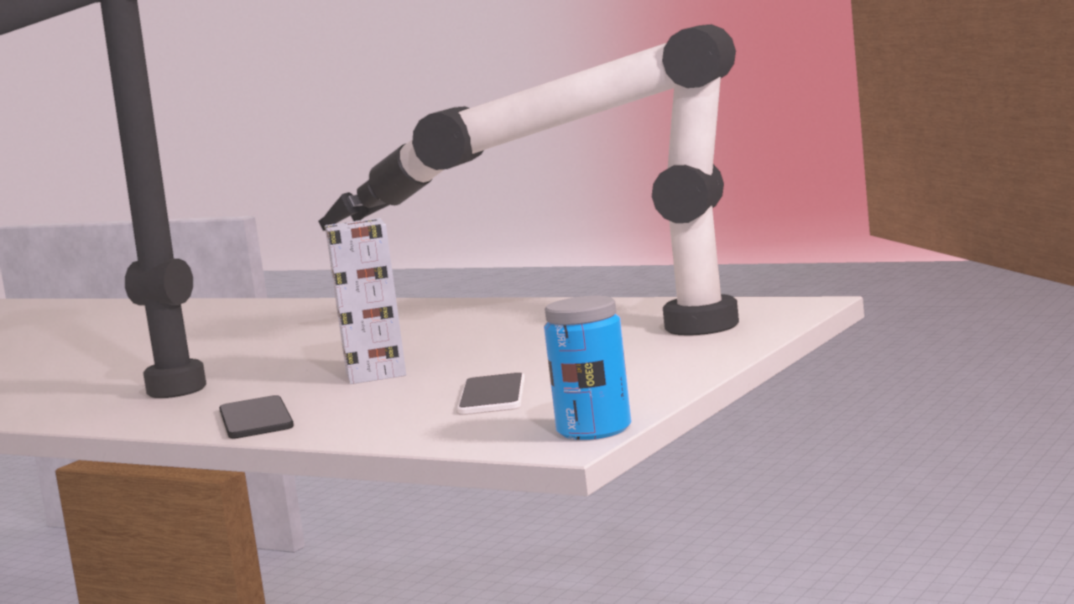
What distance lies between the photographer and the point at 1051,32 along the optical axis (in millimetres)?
5401

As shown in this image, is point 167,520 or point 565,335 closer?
point 565,335

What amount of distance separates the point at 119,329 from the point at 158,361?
0.559m

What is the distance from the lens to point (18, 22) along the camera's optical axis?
1.958 meters

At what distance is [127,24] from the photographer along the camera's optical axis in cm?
199.9

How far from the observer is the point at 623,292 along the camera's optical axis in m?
6.374

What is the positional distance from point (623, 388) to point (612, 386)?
17 millimetres

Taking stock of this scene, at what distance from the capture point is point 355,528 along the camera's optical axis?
3.856 m

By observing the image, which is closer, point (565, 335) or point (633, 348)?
point (565, 335)

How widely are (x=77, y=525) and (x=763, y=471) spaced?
1597 millimetres

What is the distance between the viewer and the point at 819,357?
496.3cm

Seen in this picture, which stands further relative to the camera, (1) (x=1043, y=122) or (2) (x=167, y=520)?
(1) (x=1043, y=122)

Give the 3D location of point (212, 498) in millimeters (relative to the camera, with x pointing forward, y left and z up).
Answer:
(3065, 608, -369)

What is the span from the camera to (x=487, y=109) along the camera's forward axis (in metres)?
2.066

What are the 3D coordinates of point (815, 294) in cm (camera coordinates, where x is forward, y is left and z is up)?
(589.3, -100.3, 2.6)

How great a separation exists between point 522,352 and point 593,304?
45.3 cm

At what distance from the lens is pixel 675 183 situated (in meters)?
2.029

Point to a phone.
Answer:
(492, 393)
